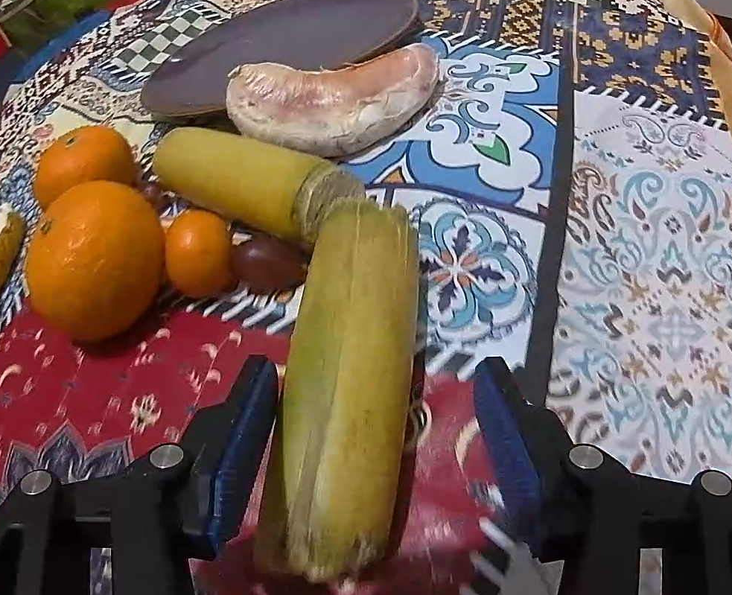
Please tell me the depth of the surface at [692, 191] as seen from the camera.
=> That's 0.169 meters.
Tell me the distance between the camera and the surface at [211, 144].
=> Somewhere near 0.188 meters.
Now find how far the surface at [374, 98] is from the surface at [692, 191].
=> Just about 0.155 meters.
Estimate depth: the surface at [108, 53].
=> Maybe 0.340 meters.
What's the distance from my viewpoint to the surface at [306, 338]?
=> 0.106 meters or so.
